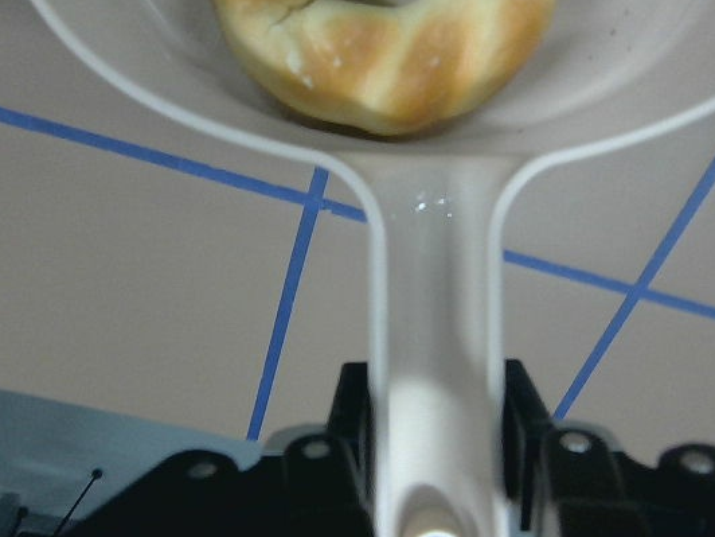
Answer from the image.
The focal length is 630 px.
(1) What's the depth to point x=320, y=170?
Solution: About 39 cm from the camera.
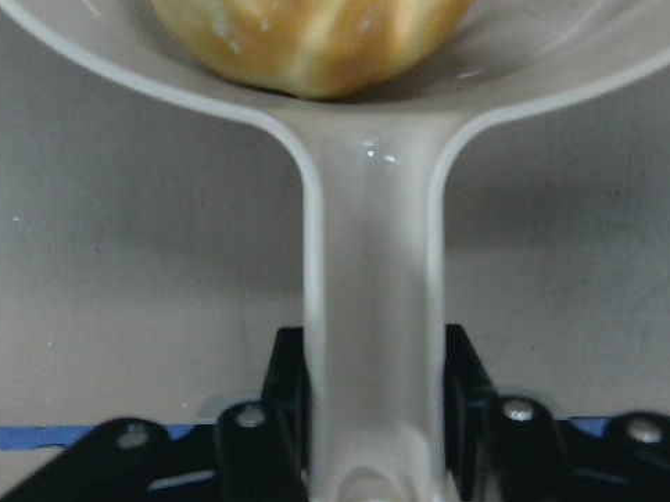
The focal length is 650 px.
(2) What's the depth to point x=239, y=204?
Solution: About 22 cm from the camera.
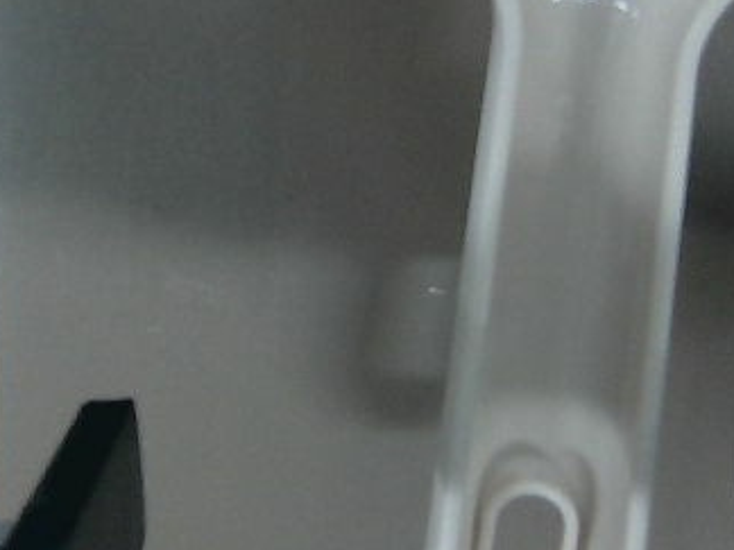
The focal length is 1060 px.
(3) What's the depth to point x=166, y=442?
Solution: About 25 cm from the camera.
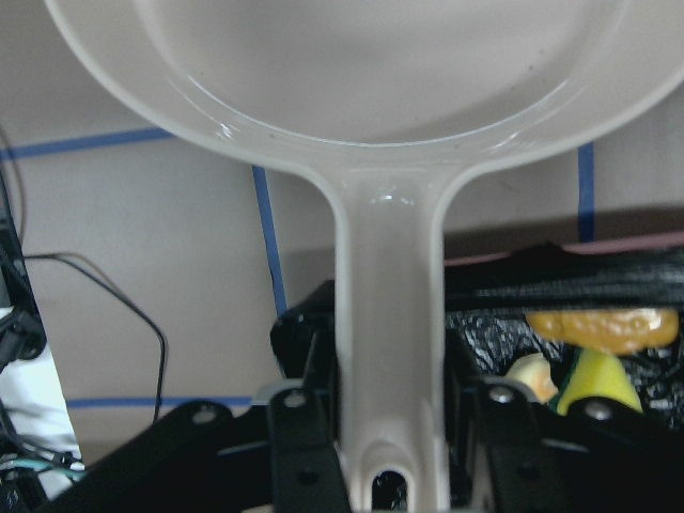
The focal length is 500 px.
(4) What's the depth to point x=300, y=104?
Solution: About 20 cm from the camera.
